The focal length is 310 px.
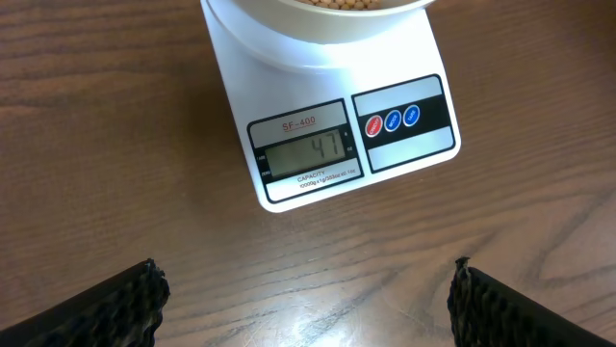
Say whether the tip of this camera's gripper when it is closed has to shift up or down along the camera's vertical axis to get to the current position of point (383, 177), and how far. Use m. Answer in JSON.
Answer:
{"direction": "up", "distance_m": 0.031}

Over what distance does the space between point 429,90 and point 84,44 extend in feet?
0.79

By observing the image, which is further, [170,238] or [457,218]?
[457,218]

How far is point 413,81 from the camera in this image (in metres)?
0.22

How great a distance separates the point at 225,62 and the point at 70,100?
0.361 ft

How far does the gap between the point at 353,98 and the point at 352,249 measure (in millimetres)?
105

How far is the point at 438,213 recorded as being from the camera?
234 millimetres

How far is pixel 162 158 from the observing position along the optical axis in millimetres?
213

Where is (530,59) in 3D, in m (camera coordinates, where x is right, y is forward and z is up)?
(0.182, 0.255, 0.095)

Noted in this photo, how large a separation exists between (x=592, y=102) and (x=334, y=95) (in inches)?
8.86

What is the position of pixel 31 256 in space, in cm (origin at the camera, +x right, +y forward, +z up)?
(-17.9, 19.8, -5.3)

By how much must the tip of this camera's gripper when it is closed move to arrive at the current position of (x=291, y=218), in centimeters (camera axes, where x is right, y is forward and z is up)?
(-1.2, 12.5, 0.3)

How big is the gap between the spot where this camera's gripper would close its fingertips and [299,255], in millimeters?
126

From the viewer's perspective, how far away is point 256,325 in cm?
21.2

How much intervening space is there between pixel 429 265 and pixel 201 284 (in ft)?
0.53

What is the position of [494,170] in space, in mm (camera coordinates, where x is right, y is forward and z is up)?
(144, 242, 3)

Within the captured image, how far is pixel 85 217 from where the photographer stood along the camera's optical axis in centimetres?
20.4

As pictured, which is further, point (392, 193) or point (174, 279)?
point (392, 193)

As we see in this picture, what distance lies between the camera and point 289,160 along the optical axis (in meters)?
0.21

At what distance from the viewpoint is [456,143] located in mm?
224

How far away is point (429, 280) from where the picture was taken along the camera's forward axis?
22.9cm

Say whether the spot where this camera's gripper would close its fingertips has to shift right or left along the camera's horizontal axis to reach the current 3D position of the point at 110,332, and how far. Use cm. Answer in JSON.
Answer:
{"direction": "left", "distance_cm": 4.8}

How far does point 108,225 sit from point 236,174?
0.09 meters

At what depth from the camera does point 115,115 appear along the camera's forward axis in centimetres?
21.1
